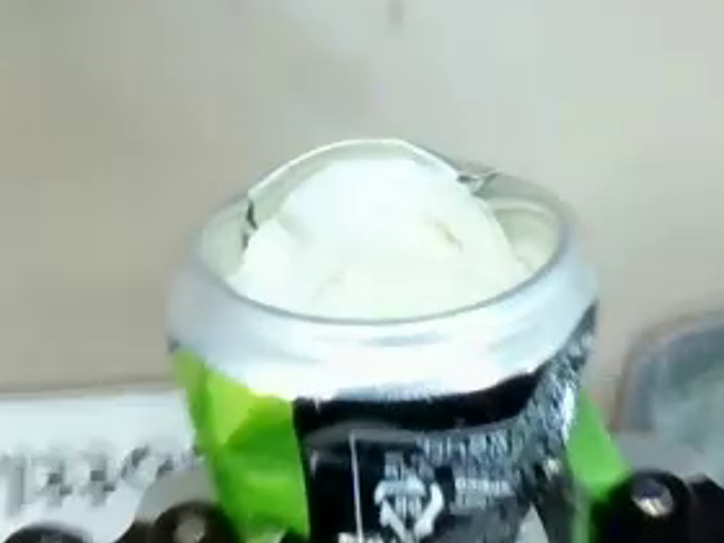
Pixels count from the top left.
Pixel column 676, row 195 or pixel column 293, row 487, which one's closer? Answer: pixel column 293, row 487
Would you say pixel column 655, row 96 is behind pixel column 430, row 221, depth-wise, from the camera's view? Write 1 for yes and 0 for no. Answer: 1
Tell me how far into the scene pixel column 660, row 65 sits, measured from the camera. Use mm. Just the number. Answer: 334
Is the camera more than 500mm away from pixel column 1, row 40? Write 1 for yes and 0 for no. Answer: 0
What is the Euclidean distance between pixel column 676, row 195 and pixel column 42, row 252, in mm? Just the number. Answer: 239
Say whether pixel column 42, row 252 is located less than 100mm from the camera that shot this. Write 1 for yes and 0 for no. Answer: 0
